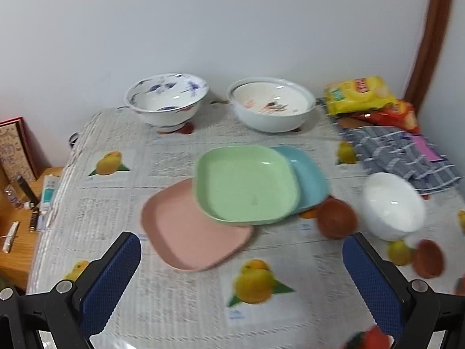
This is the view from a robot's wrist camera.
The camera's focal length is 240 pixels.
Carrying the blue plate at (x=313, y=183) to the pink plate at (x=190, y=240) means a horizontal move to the left in the frame.
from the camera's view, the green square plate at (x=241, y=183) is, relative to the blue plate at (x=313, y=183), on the left.
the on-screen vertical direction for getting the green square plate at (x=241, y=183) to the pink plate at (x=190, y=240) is down
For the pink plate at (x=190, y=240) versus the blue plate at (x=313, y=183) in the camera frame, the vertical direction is down.
